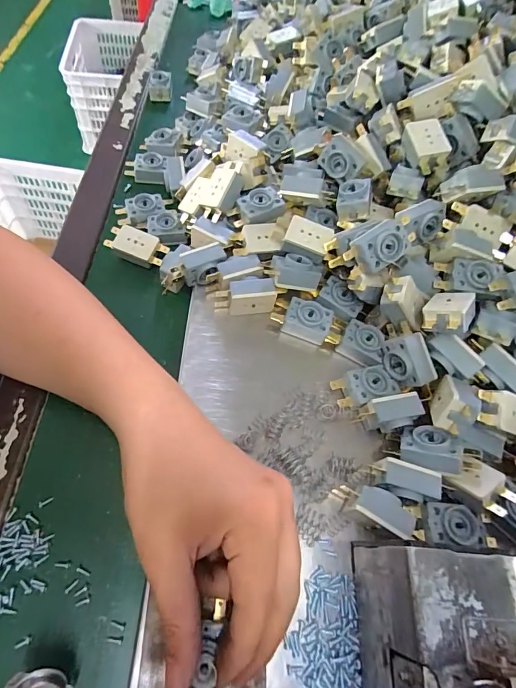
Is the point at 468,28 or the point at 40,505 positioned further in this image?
the point at 468,28

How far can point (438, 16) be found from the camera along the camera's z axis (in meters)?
0.381

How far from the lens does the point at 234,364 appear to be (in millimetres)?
309

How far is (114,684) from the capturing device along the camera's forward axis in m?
0.229

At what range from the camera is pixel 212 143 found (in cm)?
40.6

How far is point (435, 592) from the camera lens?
0.189m

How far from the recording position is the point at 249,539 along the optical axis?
178 mm

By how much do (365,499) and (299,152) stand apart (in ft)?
0.967

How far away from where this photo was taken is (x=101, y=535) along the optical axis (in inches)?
10.31

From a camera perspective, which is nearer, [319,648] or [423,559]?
[423,559]

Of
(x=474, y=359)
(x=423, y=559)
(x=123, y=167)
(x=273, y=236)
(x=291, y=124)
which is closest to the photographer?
(x=423, y=559)

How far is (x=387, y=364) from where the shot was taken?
308 millimetres

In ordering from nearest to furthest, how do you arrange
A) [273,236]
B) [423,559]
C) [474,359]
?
[423,559] → [474,359] → [273,236]

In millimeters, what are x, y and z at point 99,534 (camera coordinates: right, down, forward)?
(-107, 128, 262)

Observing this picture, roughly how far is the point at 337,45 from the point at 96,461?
1.603 feet

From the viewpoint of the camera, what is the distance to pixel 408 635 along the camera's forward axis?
0.190 m

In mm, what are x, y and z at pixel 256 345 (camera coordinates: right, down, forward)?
(-2, 1, 324)

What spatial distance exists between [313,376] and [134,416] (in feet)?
0.501

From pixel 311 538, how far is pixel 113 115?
0.500 meters

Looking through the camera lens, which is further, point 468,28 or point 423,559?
point 468,28

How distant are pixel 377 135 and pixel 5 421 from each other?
387 millimetres

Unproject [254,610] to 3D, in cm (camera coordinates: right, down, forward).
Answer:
(-0.2, 11.7, 17.7)

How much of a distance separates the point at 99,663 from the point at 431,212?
0.383 m
